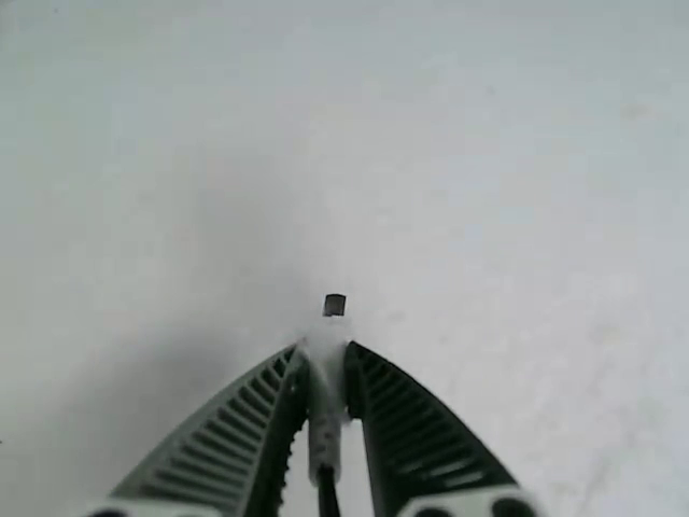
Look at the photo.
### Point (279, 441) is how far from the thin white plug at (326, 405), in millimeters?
about 26 millimeters

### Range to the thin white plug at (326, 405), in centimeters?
about 12.0 centimeters

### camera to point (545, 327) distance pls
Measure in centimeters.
about 18.0 centimeters

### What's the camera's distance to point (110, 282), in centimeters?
about 17.4 centimeters

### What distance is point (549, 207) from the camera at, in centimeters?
about 20.3 centimeters

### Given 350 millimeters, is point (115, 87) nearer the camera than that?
yes

